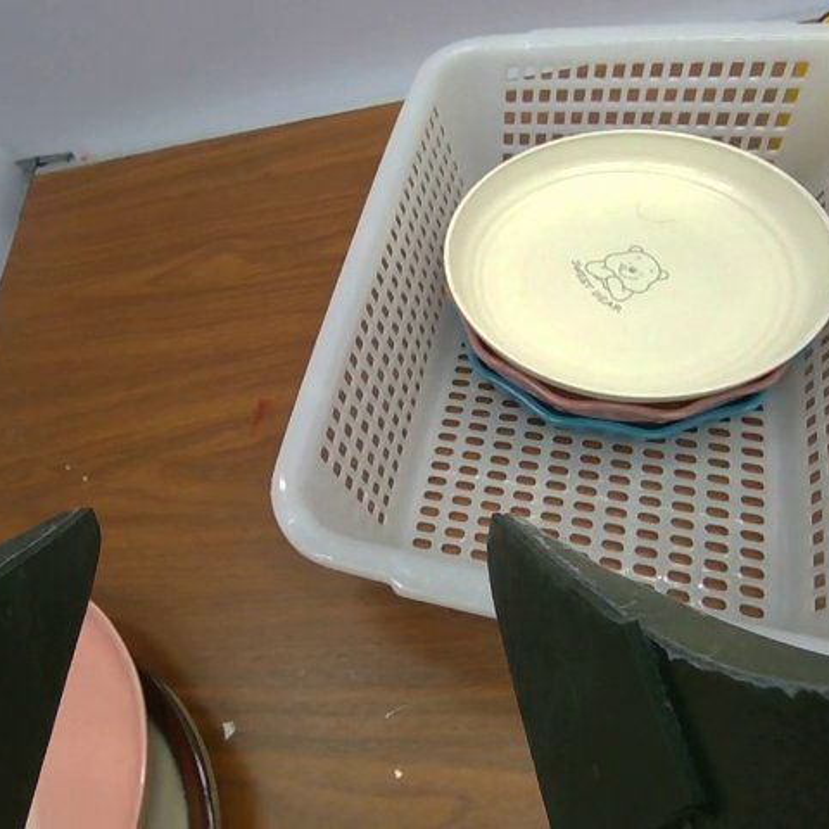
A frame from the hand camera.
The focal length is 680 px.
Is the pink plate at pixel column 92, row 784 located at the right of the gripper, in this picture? no
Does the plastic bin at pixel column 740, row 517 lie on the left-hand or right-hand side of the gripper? right
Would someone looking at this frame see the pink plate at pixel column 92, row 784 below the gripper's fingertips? yes
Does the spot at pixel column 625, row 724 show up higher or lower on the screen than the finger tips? lower
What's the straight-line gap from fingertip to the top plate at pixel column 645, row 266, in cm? about 31.6 cm
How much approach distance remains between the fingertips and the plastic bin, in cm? about 10.4 cm
